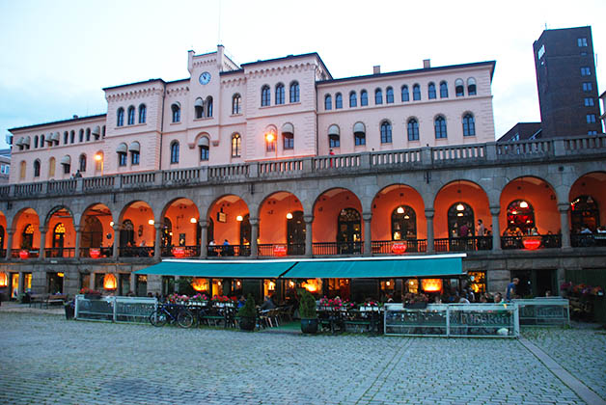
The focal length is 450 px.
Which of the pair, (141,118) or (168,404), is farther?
(141,118)

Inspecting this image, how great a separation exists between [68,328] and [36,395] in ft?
35.2

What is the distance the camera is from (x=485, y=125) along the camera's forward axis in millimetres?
29594

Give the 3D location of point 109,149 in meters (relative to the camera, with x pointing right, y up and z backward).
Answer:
(-15.83, 4.30, -37.19)

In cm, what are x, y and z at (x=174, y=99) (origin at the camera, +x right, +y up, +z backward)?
(-1032, 824, -3644)

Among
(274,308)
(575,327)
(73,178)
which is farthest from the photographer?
(73,178)

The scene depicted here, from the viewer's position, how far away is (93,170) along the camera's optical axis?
38.7 metres

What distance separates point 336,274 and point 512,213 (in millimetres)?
12730

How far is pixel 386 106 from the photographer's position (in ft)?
103

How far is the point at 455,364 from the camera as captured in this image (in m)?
10.7

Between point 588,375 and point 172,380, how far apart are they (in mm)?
8574

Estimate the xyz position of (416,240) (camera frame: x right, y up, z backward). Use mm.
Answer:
(5892, -1981, -23625)

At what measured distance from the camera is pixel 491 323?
48.9ft

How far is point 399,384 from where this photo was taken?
8.97m

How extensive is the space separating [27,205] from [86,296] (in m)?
14.8

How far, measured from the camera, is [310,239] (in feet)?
80.8

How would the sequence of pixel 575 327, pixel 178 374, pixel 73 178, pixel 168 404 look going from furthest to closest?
1. pixel 73 178
2. pixel 575 327
3. pixel 178 374
4. pixel 168 404

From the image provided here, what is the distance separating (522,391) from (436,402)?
1830mm

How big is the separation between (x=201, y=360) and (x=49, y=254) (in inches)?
1053

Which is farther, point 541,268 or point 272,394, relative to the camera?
point 541,268

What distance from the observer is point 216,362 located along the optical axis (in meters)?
11.4

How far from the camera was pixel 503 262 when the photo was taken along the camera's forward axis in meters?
21.5

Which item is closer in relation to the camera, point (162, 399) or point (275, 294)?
point (162, 399)
